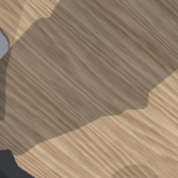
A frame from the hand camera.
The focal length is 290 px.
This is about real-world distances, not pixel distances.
As the crow flies, the spot at pixel column 6, row 18 to the spot at pixel column 112, row 87 is 3 inches.
distance from the spot at pixel column 61, row 50 to the spot at pixel column 172, row 171 is roughly 4 inches
From the camera's viewpoint, the closer of the spot at pixel column 172, row 171 and the spot at pixel column 6, row 18 is the spot at pixel column 6, row 18.
Looking through the camera, the spot at pixel column 175, row 65 is about 7 inches away.
The depth of the spot at pixel column 112, row 87 is 7 inches.
